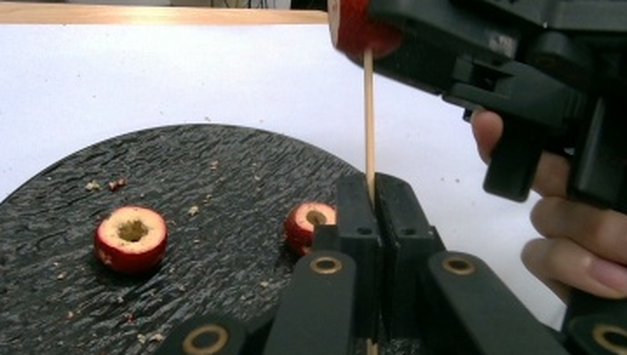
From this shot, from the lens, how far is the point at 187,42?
0.37m

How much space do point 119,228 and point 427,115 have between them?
1.040 ft

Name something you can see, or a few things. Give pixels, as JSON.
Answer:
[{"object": "skewer", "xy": [366, 113]}]

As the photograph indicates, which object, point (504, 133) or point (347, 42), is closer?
point (347, 42)

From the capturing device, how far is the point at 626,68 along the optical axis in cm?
8.6

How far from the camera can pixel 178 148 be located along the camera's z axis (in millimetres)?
231

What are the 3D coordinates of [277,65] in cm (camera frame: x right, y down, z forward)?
(-3.6, -11.4, 38.9)

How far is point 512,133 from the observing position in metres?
0.14

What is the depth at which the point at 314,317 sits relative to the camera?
58 millimetres

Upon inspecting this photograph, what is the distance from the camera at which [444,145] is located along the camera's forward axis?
35.5 cm

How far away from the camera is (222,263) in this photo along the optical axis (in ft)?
0.62

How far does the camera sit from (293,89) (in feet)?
1.18

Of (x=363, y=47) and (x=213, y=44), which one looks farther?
(x=213, y=44)

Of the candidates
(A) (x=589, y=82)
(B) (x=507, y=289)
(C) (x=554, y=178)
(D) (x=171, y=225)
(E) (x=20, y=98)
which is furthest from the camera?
(E) (x=20, y=98)

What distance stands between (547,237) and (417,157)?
19.4 cm

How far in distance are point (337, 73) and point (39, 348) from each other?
34.8cm

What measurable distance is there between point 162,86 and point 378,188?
0.26 m

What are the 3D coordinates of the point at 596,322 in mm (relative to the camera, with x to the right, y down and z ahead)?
(45, 23, 57)
